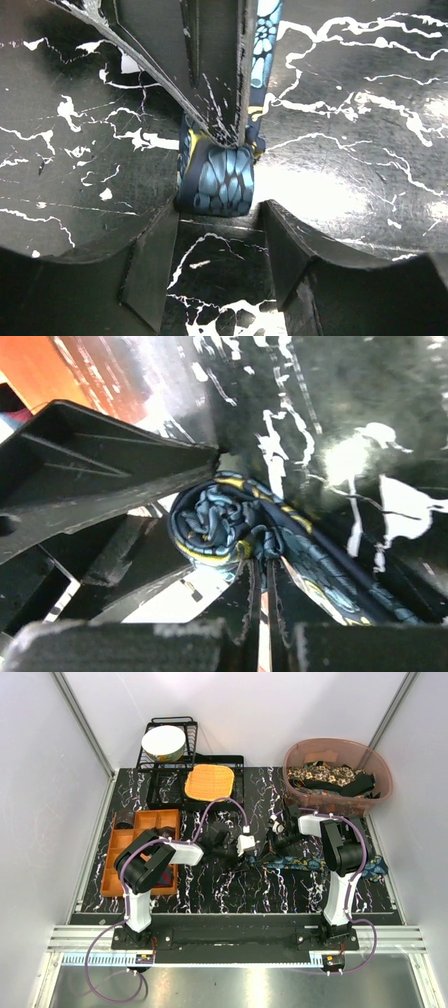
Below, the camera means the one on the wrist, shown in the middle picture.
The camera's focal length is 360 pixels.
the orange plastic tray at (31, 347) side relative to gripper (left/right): left
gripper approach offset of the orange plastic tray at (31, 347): 0.223 metres
